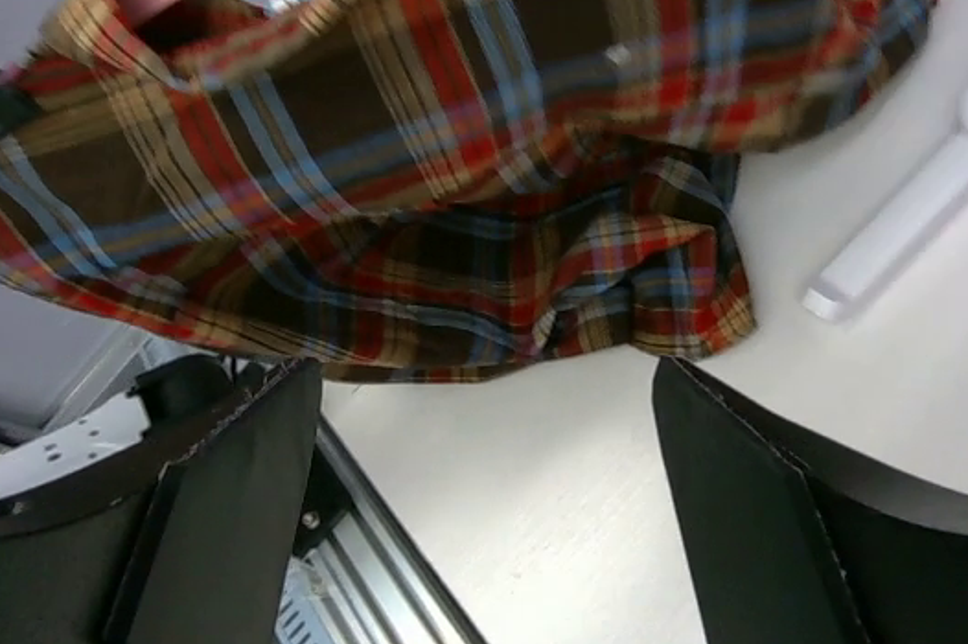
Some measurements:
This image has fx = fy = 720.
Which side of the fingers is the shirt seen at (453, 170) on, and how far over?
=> left: 1.6 cm
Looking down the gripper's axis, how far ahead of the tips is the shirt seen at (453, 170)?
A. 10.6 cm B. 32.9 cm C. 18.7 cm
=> C
